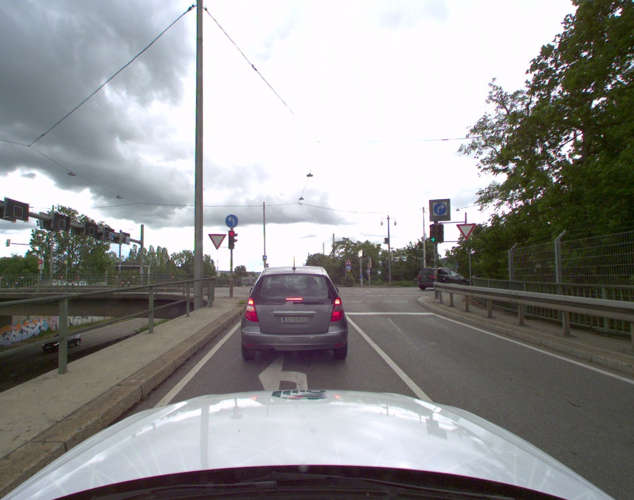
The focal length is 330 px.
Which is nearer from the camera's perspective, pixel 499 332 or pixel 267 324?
pixel 267 324

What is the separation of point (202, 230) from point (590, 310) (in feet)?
35.0

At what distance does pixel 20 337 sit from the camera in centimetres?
3840

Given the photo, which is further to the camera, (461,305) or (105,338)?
(105,338)

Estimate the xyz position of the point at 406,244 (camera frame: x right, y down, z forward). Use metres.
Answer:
(13.54, -0.72, 51.81)

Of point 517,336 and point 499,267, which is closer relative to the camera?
point 517,336

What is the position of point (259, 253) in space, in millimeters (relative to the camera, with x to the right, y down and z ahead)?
(-7732, 501, 43257)

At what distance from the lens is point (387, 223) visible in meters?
30.0

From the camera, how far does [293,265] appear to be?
631 centimetres

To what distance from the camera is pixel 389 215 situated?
3030 cm

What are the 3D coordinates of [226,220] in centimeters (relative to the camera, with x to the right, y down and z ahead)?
(-428, -137, 1532)

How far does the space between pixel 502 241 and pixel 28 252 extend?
90.6 metres

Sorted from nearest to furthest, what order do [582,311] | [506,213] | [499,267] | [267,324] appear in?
[267,324]
[582,311]
[499,267]
[506,213]

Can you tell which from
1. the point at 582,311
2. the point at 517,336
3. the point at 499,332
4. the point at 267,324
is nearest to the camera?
the point at 267,324

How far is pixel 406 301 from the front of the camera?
15.7 meters

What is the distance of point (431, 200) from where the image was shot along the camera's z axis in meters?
16.0

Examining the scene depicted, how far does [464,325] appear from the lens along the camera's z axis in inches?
348

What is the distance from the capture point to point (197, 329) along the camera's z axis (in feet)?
22.7

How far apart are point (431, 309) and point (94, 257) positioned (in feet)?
267

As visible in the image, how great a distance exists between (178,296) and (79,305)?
6.63 m

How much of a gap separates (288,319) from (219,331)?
308cm

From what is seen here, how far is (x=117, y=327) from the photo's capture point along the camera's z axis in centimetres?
5148

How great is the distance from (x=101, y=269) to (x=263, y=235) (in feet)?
172
